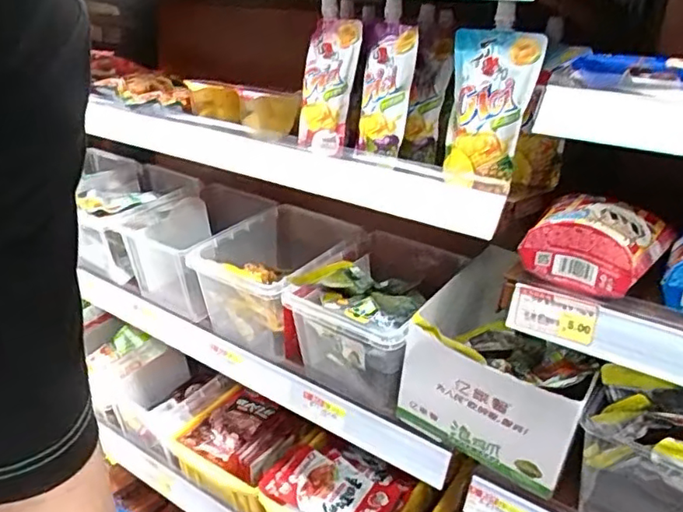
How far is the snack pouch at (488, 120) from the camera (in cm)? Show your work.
Edges: (502, 29), (481, 190)
Real size ≈ 15.5 cm
Apparent size = √((502 − 481)² + (190 − 29)²) = 162 px
Focal length ≈ 620 px
Depth = focal length × real size ÷ apparent size = 620 × 15.5 ÷ 162 = 59.3 cm
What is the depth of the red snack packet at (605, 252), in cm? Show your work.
Edges: (518, 253), (674, 233)
Real size ≈ 14.3 cm
Apparent size = √((674 − 518)² + (253 − 233)²) = 157 px
Depth = focal length × real size ÷ apparent size = 620 × 14.3 ÷ 157 = 56.5 cm
